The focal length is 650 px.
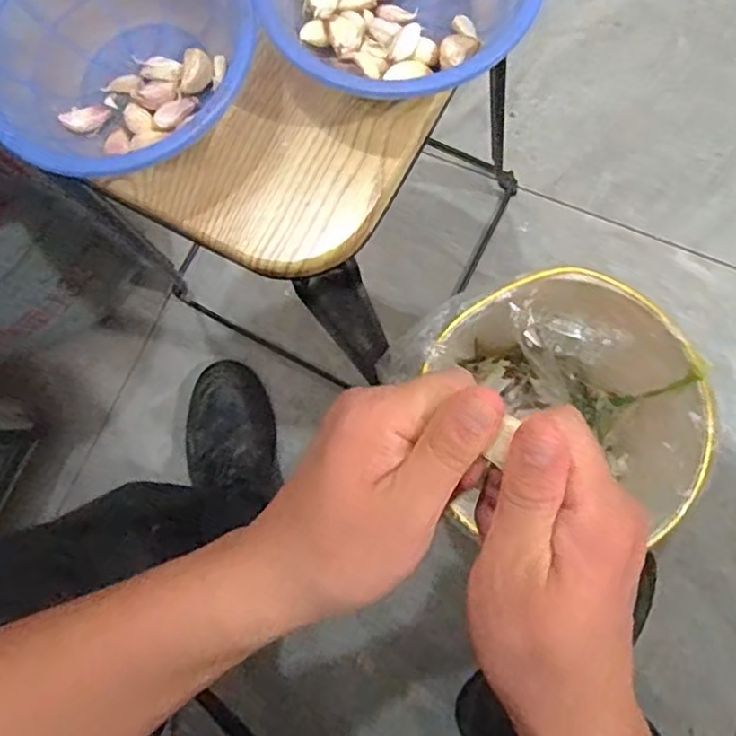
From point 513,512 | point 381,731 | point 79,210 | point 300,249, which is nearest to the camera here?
point 513,512

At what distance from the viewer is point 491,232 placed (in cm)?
80.3

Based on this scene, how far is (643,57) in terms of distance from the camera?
82.9cm

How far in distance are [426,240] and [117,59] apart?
0.506 m

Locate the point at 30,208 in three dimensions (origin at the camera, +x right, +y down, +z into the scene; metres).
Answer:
(-0.283, -0.136, 0.534)

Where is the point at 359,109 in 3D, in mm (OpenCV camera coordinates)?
(-5, -160, 379)

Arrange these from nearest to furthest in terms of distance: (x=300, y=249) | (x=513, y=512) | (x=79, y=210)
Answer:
(x=513, y=512)
(x=300, y=249)
(x=79, y=210)

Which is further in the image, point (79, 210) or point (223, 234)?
point (79, 210)

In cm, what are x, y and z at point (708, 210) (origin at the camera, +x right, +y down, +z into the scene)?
(43.6, -20.4, 79.9)

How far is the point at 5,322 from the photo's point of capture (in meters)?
0.622

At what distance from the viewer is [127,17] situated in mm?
400

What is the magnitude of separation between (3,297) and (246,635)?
18.34 inches

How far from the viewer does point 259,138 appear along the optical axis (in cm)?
38.5

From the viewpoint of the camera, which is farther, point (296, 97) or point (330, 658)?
point (330, 658)

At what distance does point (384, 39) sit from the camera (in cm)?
36.0

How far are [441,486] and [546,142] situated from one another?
2.342ft

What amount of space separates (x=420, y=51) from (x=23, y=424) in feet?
1.994

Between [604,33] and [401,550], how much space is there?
84.6cm

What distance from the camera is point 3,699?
0.266 meters

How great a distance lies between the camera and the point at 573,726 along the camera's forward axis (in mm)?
241

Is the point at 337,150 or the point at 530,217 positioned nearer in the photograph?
the point at 337,150

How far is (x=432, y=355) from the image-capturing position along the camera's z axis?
0.540m

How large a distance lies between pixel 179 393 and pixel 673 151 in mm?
714
